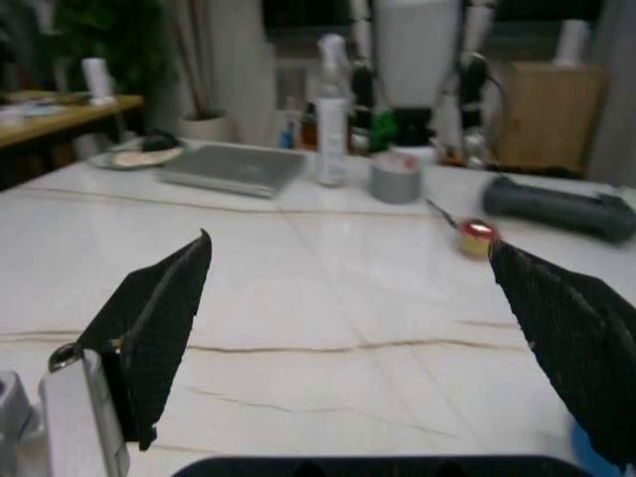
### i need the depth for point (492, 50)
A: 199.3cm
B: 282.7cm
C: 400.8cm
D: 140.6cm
A: 199.3cm

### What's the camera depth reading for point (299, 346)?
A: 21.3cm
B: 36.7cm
B: 36.7cm

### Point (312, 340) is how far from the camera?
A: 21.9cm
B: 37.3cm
B: 37.3cm

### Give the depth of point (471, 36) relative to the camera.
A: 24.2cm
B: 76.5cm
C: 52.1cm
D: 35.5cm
B: 76.5cm

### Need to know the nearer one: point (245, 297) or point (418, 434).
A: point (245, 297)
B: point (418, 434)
B: point (418, 434)

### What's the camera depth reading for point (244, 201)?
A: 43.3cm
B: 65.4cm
B: 65.4cm

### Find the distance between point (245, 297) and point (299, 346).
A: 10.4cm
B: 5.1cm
A: 10.4cm

